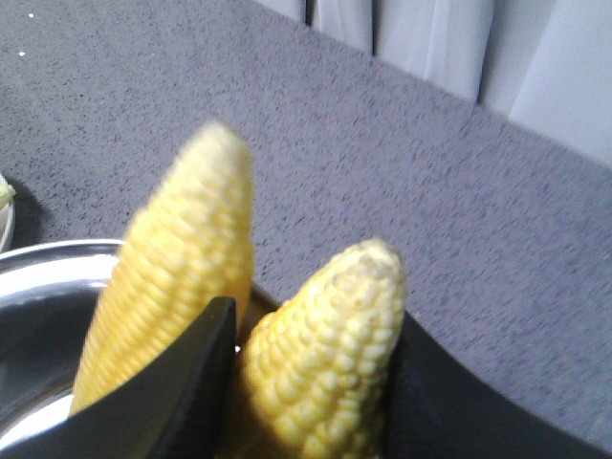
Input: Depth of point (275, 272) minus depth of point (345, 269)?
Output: Close to 9.7in.
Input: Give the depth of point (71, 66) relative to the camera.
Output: 20.1in, roughly.
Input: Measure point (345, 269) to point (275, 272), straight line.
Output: I get 9.8in.
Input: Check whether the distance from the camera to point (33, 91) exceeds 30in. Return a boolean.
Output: False
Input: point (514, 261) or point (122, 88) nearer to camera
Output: That's point (514, 261).
